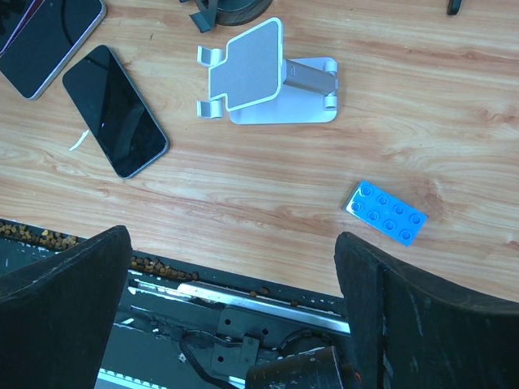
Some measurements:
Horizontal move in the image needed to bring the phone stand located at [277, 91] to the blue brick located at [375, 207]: right.
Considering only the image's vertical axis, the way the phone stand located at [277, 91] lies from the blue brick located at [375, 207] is up.
